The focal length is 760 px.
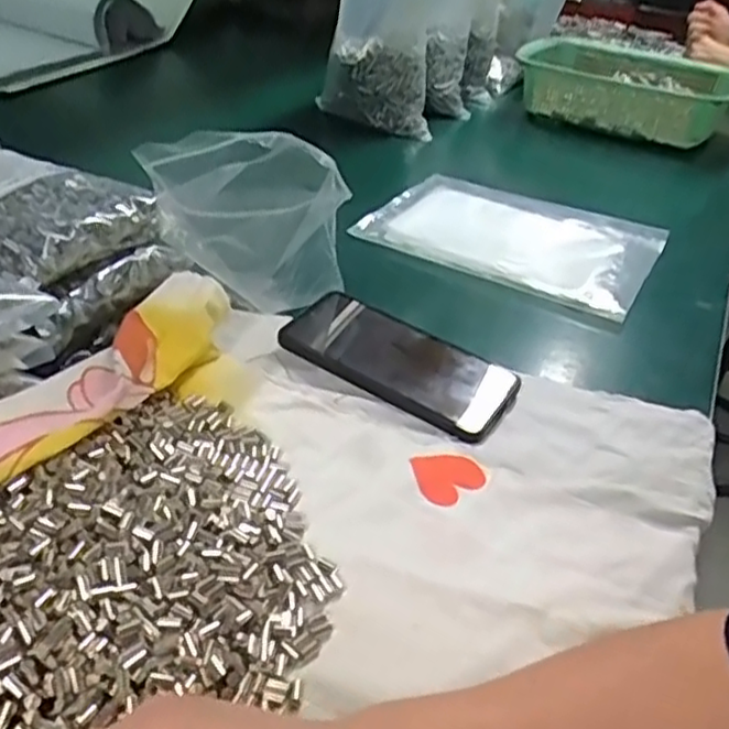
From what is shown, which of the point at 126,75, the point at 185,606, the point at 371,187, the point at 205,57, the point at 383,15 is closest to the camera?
the point at 185,606

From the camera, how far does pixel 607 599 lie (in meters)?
0.391

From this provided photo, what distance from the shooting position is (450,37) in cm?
100.4

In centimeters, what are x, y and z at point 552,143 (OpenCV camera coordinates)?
(26.0, -30.5, 104.5)

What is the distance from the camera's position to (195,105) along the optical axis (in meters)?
1.198

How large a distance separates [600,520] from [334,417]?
175mm

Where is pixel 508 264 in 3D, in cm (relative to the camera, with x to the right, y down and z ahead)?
(12.7, -8.8, 67.0)

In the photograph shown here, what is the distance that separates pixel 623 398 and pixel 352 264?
0.901 ft

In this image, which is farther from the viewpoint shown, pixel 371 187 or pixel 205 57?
pixel 205 57

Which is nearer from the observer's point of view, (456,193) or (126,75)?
(456,193)

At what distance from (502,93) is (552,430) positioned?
0.790 m

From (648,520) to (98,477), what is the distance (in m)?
0.309

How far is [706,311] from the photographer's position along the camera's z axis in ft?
2.169

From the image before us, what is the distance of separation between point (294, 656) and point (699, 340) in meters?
0.434

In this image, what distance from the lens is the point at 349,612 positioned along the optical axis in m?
0.374

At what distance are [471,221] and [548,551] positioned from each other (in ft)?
1.373

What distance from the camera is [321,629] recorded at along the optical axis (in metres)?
0.361

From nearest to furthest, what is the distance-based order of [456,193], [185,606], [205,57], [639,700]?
[639,700] < [185,606] < [456,193] < [205,57]

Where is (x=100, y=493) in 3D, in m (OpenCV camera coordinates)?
(-0.135, 0.066, 0.386)

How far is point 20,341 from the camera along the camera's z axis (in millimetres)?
427

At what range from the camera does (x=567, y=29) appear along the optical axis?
1.583m

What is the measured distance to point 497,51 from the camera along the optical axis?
1.152 m

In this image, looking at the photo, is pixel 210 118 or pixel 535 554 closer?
pixel 535 554
